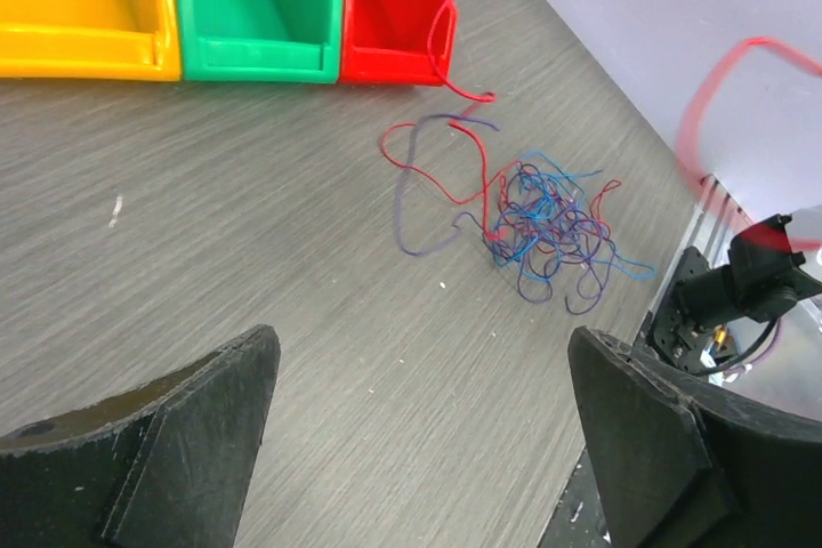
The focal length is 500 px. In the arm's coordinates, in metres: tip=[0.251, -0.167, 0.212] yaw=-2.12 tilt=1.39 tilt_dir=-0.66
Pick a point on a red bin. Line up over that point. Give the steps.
Red bin: pixel (364, 69)
Where the gripper would land: (274, 440)
Offset right in the image ≈ 0.022 m
Offset up in the image ≈ 0.304 m
Image right, in the arm's axes = (cos(yaw), sin(yaw)) = (cos(-2.12), sin(-2.12)) = (-0.522, -0.853)
Image up, in the arm's axes = (-sin(yaw), cos(yaw)) = (0.853, -0.522)
Move = offset right × image right + offset up × image up = 0.022 × (-0.522, -0.853) + 0.304 × (0.853, -0.522) = (0.248, -0.177) m
Target = tip + move = (0.251, -0.167) + (0.248, -0.177) = (0.499, -0.344) m
Length of the move = √(0.248² + (-0.177)²) = 0.305 m
Already lined up (within 0.02 m)? 0.305 ≥ 0.02, so no
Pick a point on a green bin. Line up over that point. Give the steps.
Green bin: pixel (288, 27)
Where the gripper would land: (274, 440)
Offset right in the image ≈ -0.044 m (measured in the arm's xy plane; from this camera angle, the point appears right of the landing spot)
Offset up in the image ≈ 0.345 m
Image right, in the arm's axes = (cos(yaw), sin(yaw)) = (cos(-2.12), sin(-2.12)) = (-0.522, -0.853)
Image up, in the arm's axes = (-sin(yaw), cos(yaw)) = (0.853, -0.522)
Move = offset right × image right + offset up × image up = -0.044 × (-0.522, -0.853) + 0.345 × (0.853, -0.522) = (0.317, -0.143) m
Target = tip + move = (0.251, -0.167) + (0.317, -0.143) = (0.568, -0.310) m
Length of the move = √(0.317² + (-0.143)²) = 0.348 m
Already lined up (within 0.02 m)? 0.348 ≥ 0.02, so no
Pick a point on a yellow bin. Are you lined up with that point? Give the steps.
Yellow bin: pixel (25, 39)
Where the gripper would land: (274, 440)
Offset right in the image ≈ -0.183 m
Offset up in the image ≈ 0.201 m
Image right, in the arm's axes = (cos(yaw), sin(yaw)) = (cos(-2.12), sin(-2.12)) = (-0.522, -0.853)
Image up, in the arm's axes = (-sin(yaw), cos(yaw)) = (0.853, -0.522)
Move = offset right × image right + offset up × image up = -0.183 × (-0.522, -0.853) + 0.201 × (0.853, -0.522) = (0.267, 0.051) m
Target = tip + move = (0.251, -0.167) + (0.267, 0.051) = (0.518, -0.116) m
Length of the move = √(0.267² + 0.051²) = 0.272 m
Lined up (within 0.02 m)? 0.272 ≥ 0.02, so no
